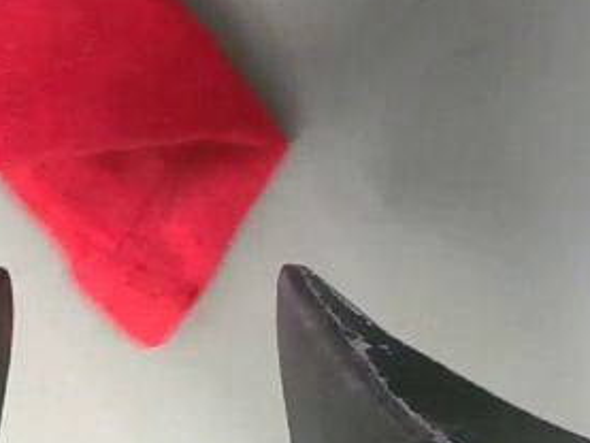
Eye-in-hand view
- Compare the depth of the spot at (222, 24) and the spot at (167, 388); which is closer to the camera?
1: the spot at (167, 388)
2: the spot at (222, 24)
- 2
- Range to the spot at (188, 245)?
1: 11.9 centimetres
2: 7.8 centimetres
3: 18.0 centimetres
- 3
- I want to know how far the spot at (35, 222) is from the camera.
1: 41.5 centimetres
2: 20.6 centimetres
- 2
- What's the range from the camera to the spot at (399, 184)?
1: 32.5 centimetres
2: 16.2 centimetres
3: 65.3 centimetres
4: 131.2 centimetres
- 2
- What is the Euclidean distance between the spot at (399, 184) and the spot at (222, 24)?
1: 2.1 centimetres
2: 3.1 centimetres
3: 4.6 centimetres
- 3
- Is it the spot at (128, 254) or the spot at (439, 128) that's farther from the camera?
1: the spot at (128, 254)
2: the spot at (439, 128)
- 1
